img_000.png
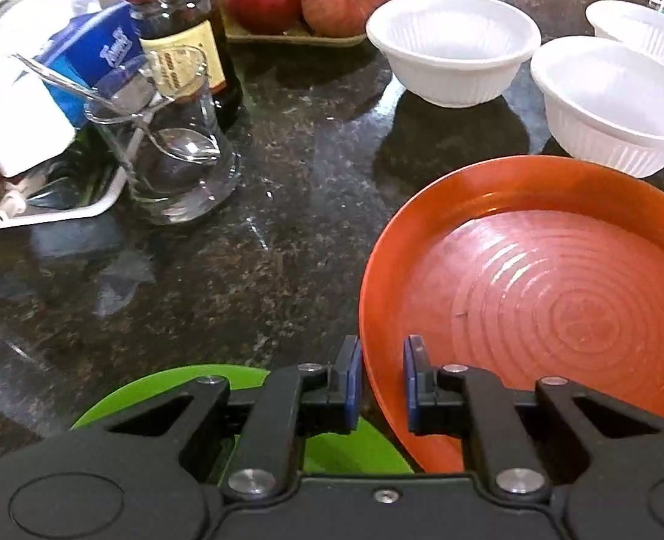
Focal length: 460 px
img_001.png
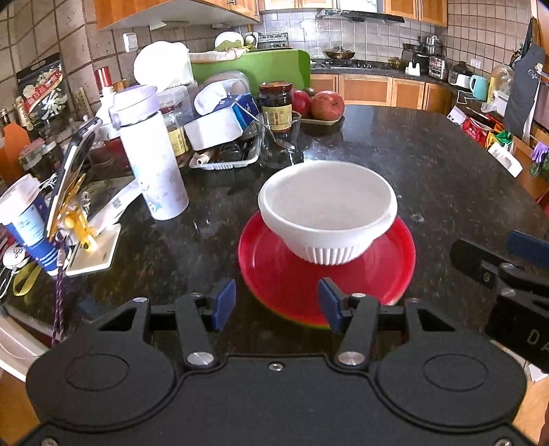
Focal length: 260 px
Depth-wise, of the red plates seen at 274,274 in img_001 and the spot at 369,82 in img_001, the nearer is the red plates seen at 274,274 in img_001.
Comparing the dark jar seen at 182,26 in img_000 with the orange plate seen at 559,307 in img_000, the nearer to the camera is the orange plate.
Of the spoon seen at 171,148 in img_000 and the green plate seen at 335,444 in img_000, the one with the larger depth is the spoon.
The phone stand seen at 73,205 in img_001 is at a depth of 0.271 m.
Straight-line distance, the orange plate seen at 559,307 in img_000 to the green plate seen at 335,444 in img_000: 0.107 m.
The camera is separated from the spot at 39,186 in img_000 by 0.272 m.
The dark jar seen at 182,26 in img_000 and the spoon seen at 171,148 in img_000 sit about 0.088 m from each other.
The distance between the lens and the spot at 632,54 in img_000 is 0.250 m.
